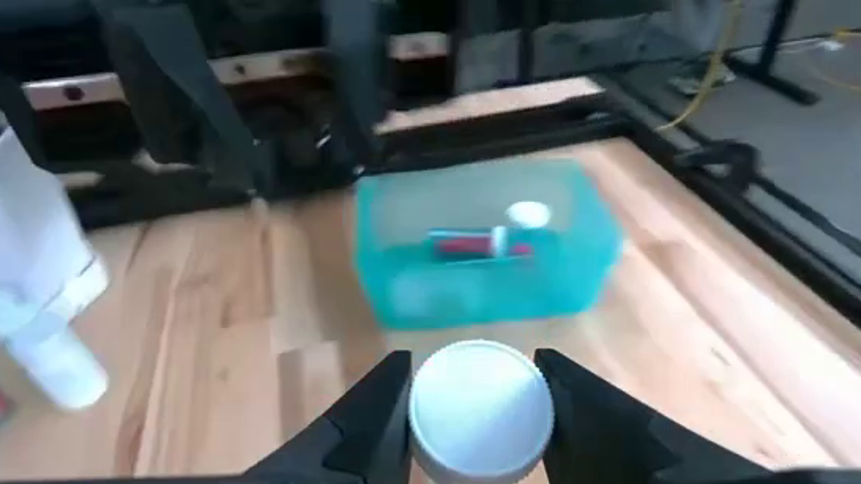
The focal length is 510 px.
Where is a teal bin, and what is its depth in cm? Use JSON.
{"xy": [432, 290], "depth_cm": 35.0}
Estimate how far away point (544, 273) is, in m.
0.350
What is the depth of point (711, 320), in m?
0.364
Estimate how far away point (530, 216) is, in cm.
36.8
